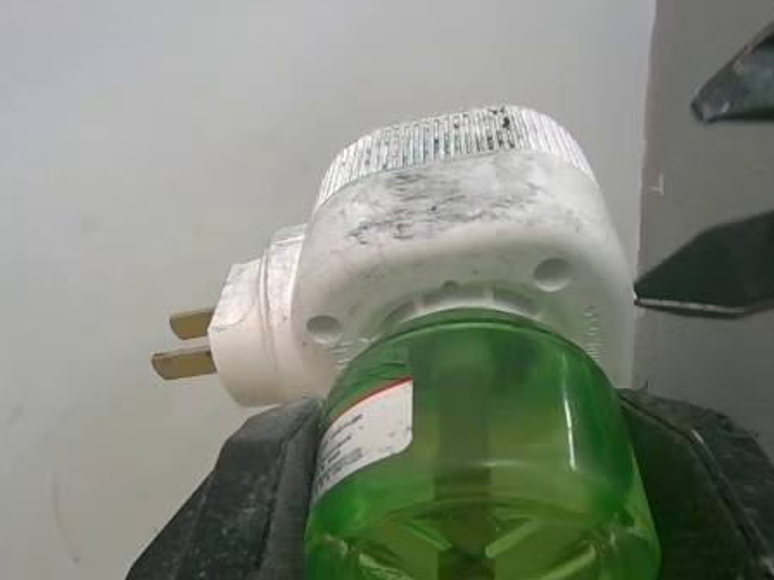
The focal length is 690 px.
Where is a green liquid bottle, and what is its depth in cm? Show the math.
Position in the image: (479, 529)
Edge pixels: (315, 485), (640, 485)
Apparent span = 640 − 315 = 325 px
Actual span ≈ 3.5 cm
Distance from the camera = focal length × actual span ÷ apparent span = 690 × 3.5 ÷ 325 = 7.4 cm
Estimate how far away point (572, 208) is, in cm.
9.5
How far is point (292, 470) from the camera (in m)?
0.077
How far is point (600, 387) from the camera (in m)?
0.083
